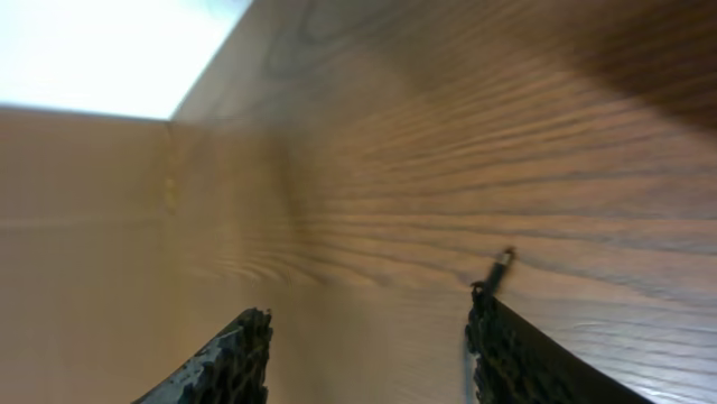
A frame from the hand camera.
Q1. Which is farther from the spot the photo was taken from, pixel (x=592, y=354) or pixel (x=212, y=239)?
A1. Pixel (x=212, y=239)

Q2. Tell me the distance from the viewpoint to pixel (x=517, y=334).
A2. 74 mm

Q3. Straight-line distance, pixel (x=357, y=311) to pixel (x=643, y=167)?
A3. 224 mm

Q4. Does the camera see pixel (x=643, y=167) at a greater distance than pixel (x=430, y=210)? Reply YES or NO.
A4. NO

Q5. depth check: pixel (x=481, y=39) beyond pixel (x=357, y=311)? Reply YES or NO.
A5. NO

